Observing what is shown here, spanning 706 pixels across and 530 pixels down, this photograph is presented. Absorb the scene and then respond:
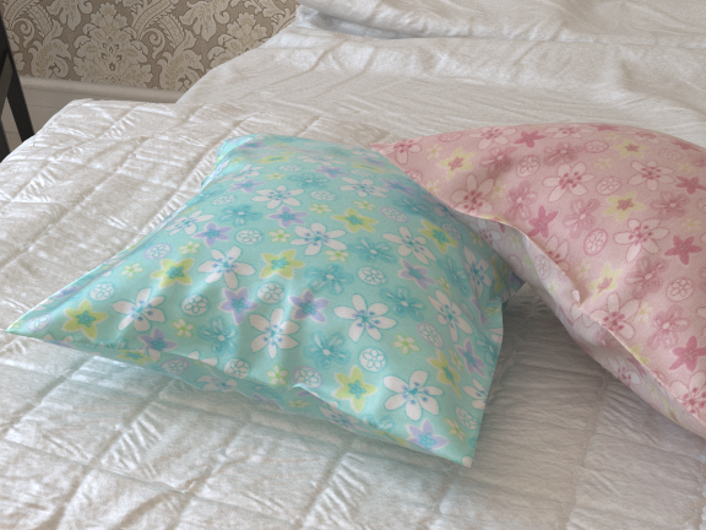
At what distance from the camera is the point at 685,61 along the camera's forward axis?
1.60 metres

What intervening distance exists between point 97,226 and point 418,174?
391 mm

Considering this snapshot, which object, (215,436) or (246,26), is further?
(246,26)

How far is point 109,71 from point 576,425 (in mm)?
2082

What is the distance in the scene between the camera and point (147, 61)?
263cm

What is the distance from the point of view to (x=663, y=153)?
2.90 ft

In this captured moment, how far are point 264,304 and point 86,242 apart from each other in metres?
0.35

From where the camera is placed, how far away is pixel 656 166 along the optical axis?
87 cm

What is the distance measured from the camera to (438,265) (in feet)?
2.81

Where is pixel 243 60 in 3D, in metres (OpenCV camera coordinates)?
(-0.18, -0.33, 1.73)

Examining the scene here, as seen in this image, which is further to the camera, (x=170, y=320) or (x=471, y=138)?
(x=471, y=138)

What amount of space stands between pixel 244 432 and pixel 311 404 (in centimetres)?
6

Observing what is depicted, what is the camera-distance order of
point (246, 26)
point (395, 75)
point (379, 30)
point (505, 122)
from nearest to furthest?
point (505, 122) < point (395, 75) < point (379, 30) < point (246, 26)

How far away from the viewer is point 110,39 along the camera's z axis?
8.64ft

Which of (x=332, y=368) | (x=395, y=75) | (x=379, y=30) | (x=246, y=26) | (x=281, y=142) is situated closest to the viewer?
(x=332, y=368)

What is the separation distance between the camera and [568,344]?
96 cm

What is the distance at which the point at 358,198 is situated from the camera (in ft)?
2.92

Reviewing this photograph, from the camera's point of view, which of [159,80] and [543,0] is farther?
[159,80]

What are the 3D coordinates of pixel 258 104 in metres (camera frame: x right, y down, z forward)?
(-0.14, -0.23, 1.56)

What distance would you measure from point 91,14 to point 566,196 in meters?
2.03

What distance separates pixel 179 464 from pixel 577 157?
0.39 metres

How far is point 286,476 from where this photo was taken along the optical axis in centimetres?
79

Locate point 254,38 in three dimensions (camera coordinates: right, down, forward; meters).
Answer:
(-0.23, -0.53, 2.52)
